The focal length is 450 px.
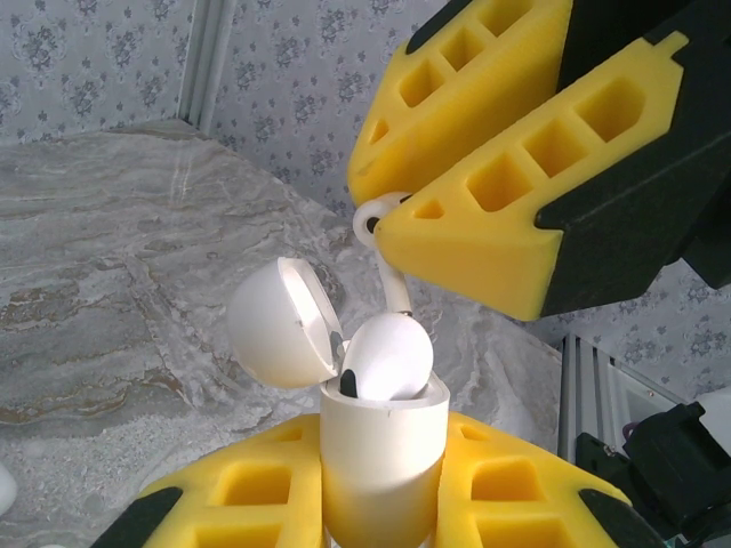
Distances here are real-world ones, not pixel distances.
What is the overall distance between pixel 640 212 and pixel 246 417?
0.35 m

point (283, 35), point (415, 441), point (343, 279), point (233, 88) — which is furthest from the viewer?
point (233, 88)

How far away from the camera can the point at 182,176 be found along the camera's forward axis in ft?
1.98

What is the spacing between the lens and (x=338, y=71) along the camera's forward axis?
0.67 m

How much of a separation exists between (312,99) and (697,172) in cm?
70.1

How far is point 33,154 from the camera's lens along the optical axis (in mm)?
515

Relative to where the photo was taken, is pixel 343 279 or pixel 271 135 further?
pixel 271 135

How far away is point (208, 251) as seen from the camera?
508 millimetres

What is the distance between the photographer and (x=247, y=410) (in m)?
0.37

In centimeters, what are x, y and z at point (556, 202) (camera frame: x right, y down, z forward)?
(3.2, -1.2, 7.7)

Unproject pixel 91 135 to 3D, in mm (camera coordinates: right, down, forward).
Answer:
(-374, -187, 594)

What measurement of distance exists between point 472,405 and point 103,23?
0.65m

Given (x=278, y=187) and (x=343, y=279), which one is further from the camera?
(x=278, y=187)

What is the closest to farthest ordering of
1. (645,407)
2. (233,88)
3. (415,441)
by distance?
(415,441)
(645,407)
(233,88)

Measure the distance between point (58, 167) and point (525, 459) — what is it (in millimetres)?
612

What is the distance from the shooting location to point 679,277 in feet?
2.00

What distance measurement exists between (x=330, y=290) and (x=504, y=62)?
1.496 feet

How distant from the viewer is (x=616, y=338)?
67.9cm

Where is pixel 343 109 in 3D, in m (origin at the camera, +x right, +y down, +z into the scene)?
(-0.043, -0.257, 0.694)

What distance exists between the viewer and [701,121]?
68mm

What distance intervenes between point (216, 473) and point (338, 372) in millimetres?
23

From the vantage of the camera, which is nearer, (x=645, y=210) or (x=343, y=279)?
(x=645, y=210)

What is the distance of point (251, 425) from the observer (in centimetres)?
36.5
